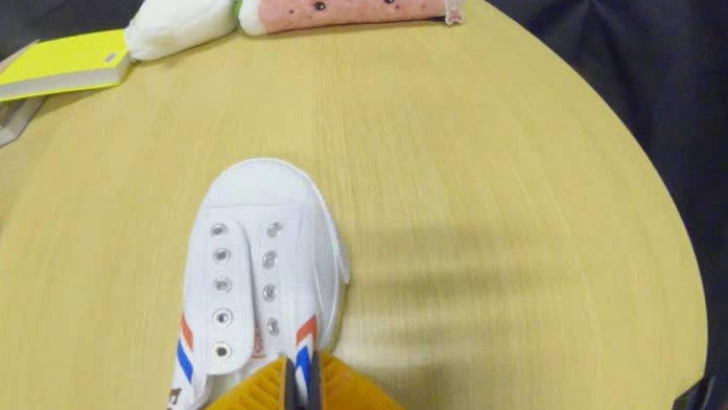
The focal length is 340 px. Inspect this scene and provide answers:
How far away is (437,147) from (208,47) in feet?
1.270

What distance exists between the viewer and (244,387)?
10.0cm

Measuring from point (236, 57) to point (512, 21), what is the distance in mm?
394

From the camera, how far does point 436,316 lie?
0.551 ft

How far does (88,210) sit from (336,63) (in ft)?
0.998

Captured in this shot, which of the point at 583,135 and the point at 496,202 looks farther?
the point at 583,135

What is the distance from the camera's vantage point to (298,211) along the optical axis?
0.548 feet

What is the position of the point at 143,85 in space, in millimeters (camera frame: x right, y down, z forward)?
(-295, -199, 366)

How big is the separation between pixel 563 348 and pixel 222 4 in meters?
0.557

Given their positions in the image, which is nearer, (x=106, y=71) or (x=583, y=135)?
(x=583, y=135)

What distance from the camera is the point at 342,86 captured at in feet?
0.978

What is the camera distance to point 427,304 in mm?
172

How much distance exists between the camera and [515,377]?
0.142m

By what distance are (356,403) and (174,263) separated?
0.167m

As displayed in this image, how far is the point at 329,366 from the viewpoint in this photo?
12.4 cm

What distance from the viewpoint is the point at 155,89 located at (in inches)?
13.85

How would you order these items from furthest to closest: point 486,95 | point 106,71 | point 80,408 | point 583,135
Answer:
point 106,71
point 486,95
point 583,135
point 80,408

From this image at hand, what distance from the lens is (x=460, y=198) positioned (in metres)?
0.211

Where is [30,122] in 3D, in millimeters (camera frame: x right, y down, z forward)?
(-597, -192, 365)

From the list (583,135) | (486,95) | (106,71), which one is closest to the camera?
(583,135)

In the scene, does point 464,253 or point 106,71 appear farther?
point 106,71

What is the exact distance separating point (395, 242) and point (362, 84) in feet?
0.605

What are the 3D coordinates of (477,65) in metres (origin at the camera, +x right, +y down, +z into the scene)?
(0.124, -0.164, 0.307)
